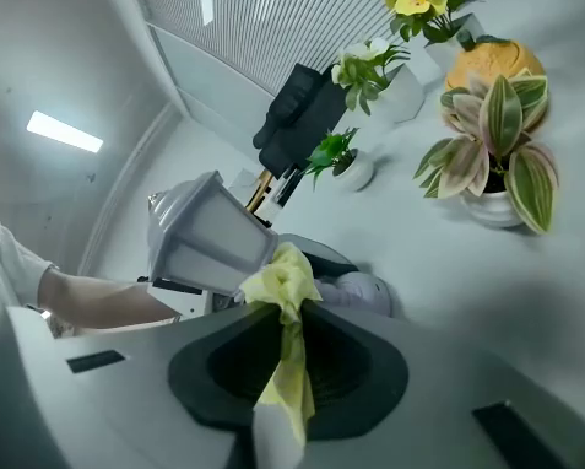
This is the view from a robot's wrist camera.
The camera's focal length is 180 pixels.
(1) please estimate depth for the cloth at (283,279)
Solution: 4.2 inches
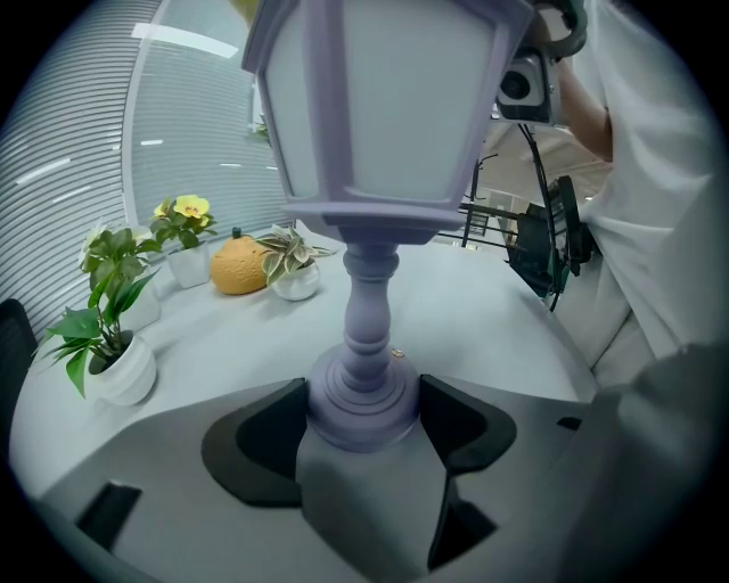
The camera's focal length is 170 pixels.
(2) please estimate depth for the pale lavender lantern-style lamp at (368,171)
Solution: 1.3 inches
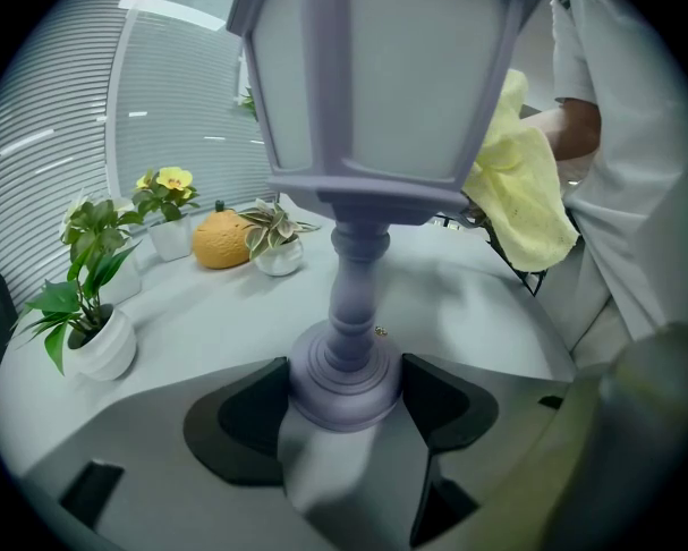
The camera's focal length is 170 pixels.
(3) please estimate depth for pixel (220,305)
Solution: 6.0 inches
